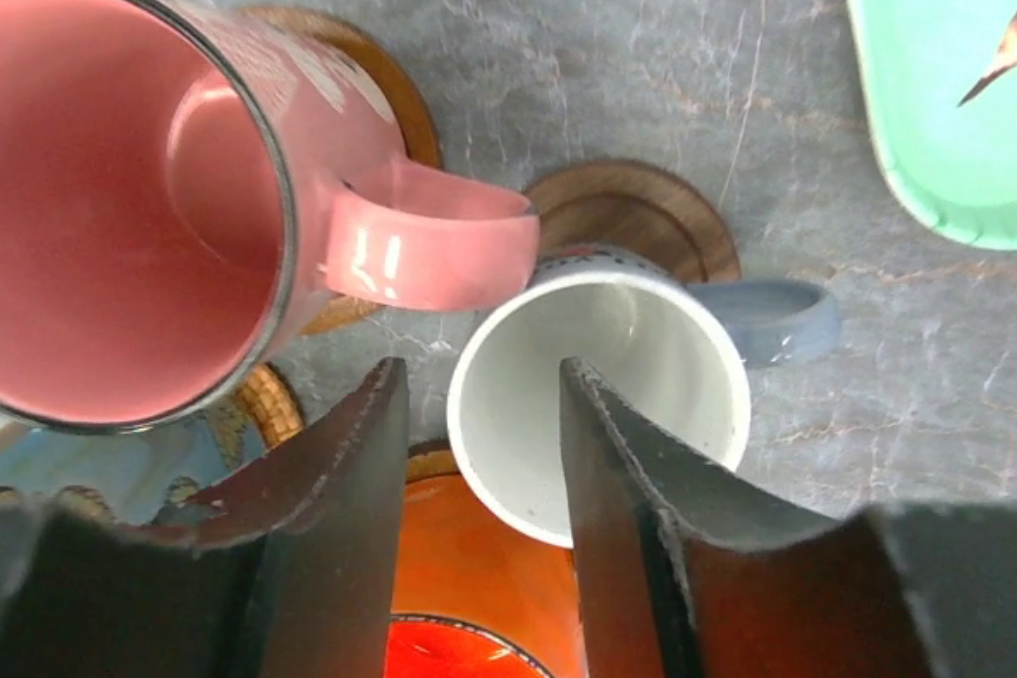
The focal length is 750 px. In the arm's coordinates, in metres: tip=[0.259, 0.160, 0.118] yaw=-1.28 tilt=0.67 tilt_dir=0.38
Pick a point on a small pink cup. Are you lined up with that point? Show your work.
Small pink cup: pixel (128, 171)
Going straight down, the gripper lands at: (492, 349)
Error right in the image: about -0.111 m
Error up in the image: about 0.036 m
Image right, in the arm's axes = (cos(yaw), sin(yaw)) = (cos(-1.28), sin(-1.28)) = (0.287, -0.958)
Image up, in the arm's axes = (-sin(yaw), cos(yaw)) = (0.958, 0.287)
Move = error right * image right + error up * image up = -0.111 * (0.287, -0.958) + 0.036 * (0.958, 0.287) = (0.003, 0.117) m
New position = tip + move = (0.259, 0.160) + (0.003, 0.117) = (0.262, 0.277) m
Length of the move = sqrt(0.003^2 + 0.117^2) = 0.117 m
Lined up (within 0.02 m)? 0.117 >= 0.02, so no
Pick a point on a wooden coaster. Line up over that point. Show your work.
Wooden coaster: pixel (615, 202)
Going straight down, the gripper lands at: (492, 349)
Error right in the image: about 0.033 m
Error up in the image: about 0.023 m
Image right, in the arm's axes = (cos(yaw), sin(yaw)) = (cos(-1.28), sin(-1.28)) = (0.287, -0.958)
Image up, in the arm's axes = (-sin(yaw), cos(yaw)) = (0.958, 0.287)
Move = error right * image right + error up * image up = 0.033 * (0.287, -0.958) + 0.023 * (0.958, 0.287) = (0.032, -0.025) m
New position = tip + move = (0.259, 0.160) + (0.032, -0.025) = (0.291, 0.135) m
Length of the move = sqrt(0.032^2 + (-0.025)^2) = 0.041 m
Lined up to begin with (within 0.02 m)? 0.041 >= 0.02, so no
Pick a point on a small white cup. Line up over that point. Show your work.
Small white cup: pixel (639, 336)
Going straight down, the gripper lands at: (492, 349)
Error right in the image: about 0.042 m
Error up in the image: about -0.020 m
Image right, in the arm's axes = (cos(yaw), sin(yaw)) = (cos(-1.28), sin(-1.28)) = (0.287, -0.958)
Image up, in the arm's axes = (-sin(yaw), cos(yaw)) = (0.958, 0.287)
Move = error right * image right + error up * image up = 0.042 * (0.287, -0.958) + (-0.020) * (0.958, 0.287) = (-0.007, -0.046) m
New position = tip + move = (0.259, 0.160) + (-0.007, -0.046) = (0.252, 0.114) m
Length of the move = sqrt((-0.007)^2 + (-0.046)^2) = 0.047 m
Lined up to begin with (within 0.02 m)? 0.047 >= 0.02, so no
